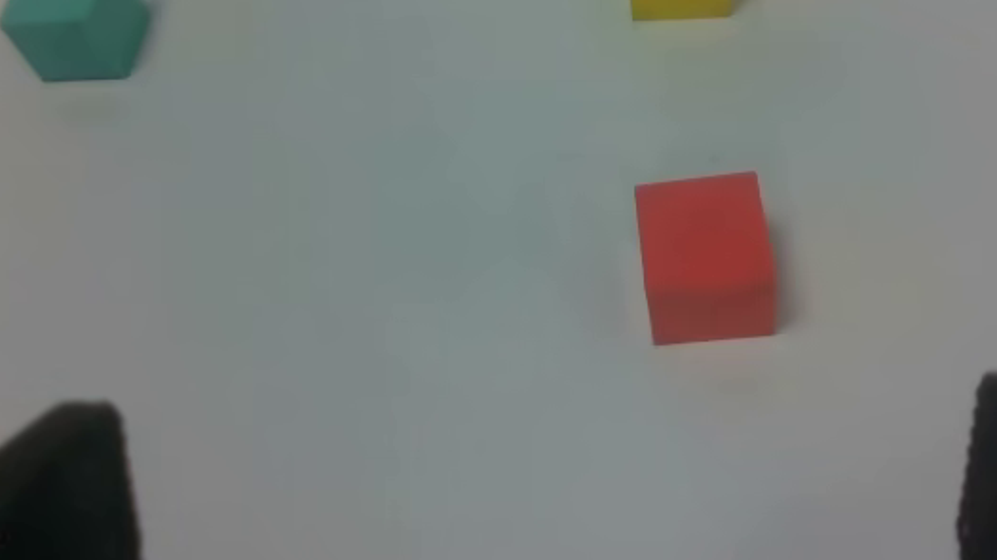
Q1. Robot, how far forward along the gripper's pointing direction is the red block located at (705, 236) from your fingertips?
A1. 22.8 cm or so.

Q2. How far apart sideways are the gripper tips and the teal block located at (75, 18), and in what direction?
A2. About 16.7 cm left.

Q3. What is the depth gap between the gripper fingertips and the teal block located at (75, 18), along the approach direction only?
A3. 37.2 cm in the pointing direction.

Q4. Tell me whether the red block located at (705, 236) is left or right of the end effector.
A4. Right, as far as I can tell.

